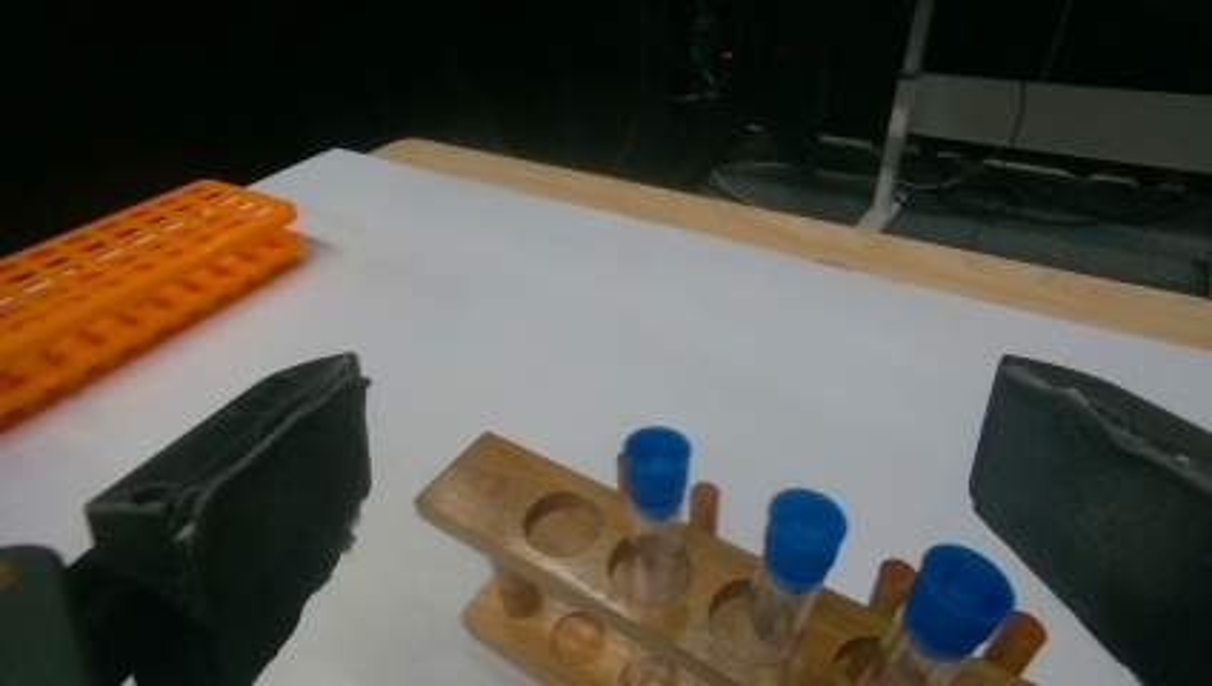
Operator: How far does the blue cap seen at x=961, y=593 extend at its longest?
Robot: close to 2.2 centimetres
Operator: Looking at this photo, what's the depth of the blue-capped tube seen at x=804, y=524?
Robot: Roughly 13.0 centimetres.
